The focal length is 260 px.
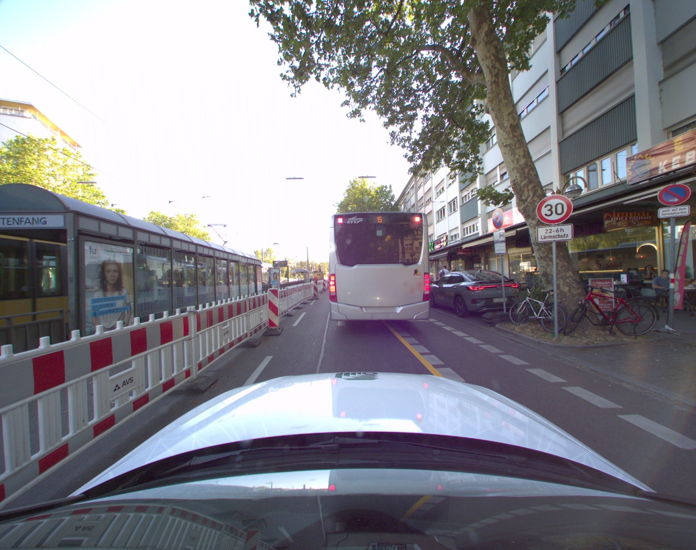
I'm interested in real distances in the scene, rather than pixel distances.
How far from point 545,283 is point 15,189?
10.5 metres

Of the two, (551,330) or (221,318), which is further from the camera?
(551,330)

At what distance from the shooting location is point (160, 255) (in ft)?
30.8

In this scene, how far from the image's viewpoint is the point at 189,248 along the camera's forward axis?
27.3 feet

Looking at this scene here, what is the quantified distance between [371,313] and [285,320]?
3860 mm

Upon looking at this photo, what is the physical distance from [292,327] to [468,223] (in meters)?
19.0

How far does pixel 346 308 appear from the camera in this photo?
21.0ft

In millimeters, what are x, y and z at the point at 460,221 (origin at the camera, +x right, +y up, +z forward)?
(9398, 4437, 22763)

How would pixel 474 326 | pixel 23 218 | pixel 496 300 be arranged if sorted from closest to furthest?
pixel 23 218, pixel 474 326, pixel 496 300

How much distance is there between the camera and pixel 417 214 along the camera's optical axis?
646 centimetres

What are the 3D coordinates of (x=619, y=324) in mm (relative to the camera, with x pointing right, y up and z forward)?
(5624, -1051, 5496)

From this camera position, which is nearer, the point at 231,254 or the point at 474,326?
the point at 474,326

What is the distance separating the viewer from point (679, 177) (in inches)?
253

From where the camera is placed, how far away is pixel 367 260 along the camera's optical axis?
6.39 meters

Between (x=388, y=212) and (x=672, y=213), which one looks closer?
(x=388, y=212)

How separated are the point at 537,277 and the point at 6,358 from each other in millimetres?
9380

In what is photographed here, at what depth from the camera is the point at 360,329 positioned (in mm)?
6254

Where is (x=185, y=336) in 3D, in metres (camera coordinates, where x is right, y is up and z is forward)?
(-2.21, -0.82, 3.43)

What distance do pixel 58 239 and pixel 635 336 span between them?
12.5 meters

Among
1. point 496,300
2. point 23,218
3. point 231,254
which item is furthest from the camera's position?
point 231,254

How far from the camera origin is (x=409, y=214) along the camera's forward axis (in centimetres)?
643

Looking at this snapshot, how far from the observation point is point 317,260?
17.6 m

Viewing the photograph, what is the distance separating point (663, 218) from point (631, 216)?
1.00 m
